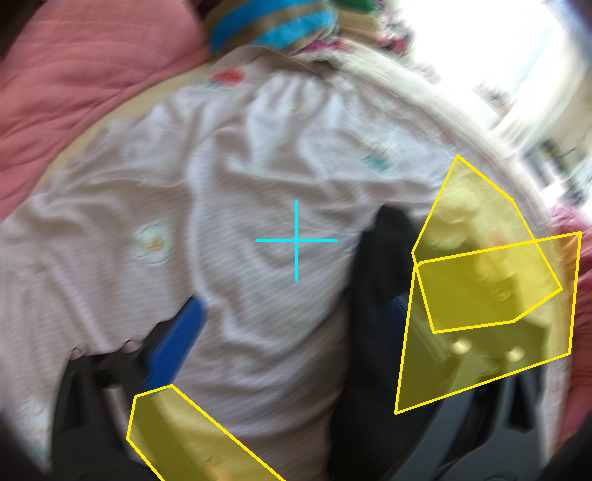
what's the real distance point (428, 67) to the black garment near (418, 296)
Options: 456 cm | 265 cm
265 cm
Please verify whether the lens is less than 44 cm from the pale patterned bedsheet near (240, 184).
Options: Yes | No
Yes
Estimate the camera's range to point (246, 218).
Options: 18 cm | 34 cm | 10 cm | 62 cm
18 cm
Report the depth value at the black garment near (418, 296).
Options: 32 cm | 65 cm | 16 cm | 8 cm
16 cm
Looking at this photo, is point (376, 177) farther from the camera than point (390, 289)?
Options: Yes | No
Yes
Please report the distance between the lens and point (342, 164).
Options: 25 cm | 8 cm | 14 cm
25 cm
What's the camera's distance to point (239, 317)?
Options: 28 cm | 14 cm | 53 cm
14 cm
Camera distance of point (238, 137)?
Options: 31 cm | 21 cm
21 cm
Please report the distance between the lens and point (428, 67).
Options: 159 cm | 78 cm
159 cm
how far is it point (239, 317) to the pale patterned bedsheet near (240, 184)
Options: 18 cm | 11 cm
11 cm
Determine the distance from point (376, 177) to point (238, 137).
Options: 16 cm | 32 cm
16 cm
